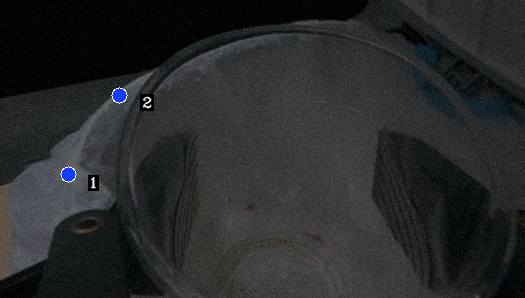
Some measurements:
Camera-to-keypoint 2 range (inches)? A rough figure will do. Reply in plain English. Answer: Around 7 in.
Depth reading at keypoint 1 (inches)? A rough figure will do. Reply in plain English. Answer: Keypoint 1 sits about 6 in away.
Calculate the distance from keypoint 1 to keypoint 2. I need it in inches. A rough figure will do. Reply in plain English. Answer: 2 in
